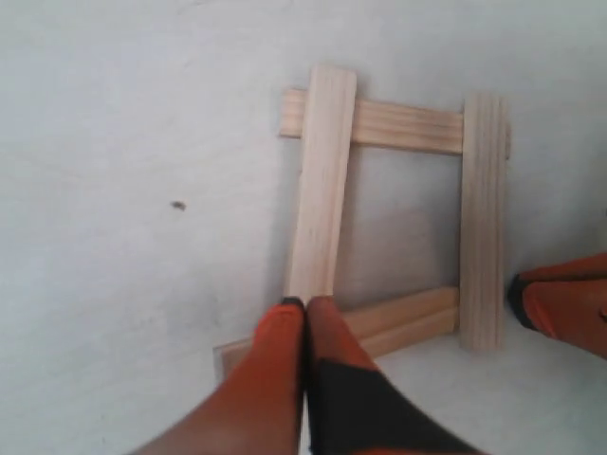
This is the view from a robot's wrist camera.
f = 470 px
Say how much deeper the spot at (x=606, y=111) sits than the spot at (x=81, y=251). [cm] roughly 9.4cm
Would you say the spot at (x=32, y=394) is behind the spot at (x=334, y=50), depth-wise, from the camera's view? nope
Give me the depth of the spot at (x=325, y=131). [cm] roughly 18.0cm
